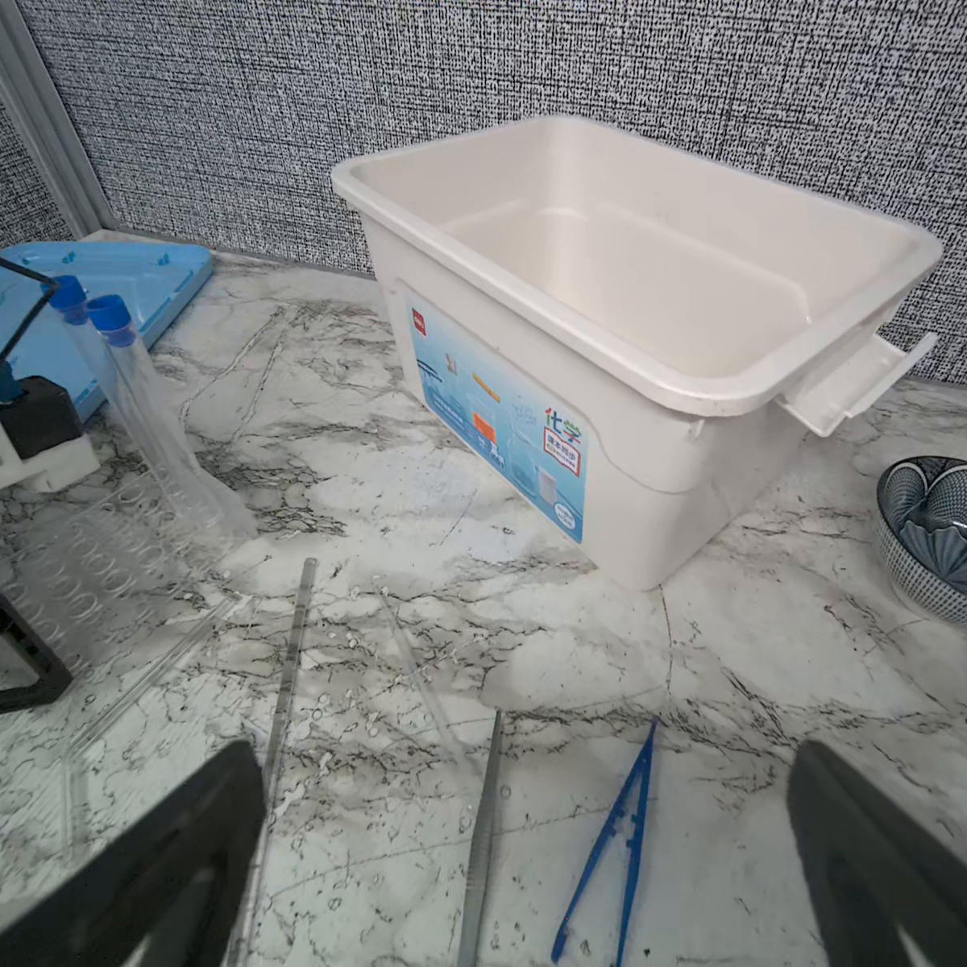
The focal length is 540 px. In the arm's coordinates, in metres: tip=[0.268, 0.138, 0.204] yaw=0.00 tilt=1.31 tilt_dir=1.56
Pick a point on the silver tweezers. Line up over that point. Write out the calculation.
Silver tweezers: pixel (484, 844)
Where the gripper would land: (517, 966)
Gap right in the picture ≈ -0.016 m
Gap up in the picture ≈ 0.040 m
Picture right, in the arm's axes = (cos(yaw), sin(yaw)) = (cos(0.00), sin(0.00)) = (1.000, 0.000)
Picture up, in the arm's axes = (-sin(yaw), cos(yaw)) = (0.000, 1.000)
Move = gap right × picture right + gap up × picture up = -0.016 × (1.000, 0.000) + 0.040 × (0.000, 1.000) = (-0.016, 0.040) m
Target = tip + move = (0.268, 0.138) + (-0.016, 0.040) = (0.252, 0.178) m
Length of the move = √((-0.016)² + 0.040²) = 0.043 m
Lined up before the move (within 0.02 m)? 0.043 ≥ 0.02, so no
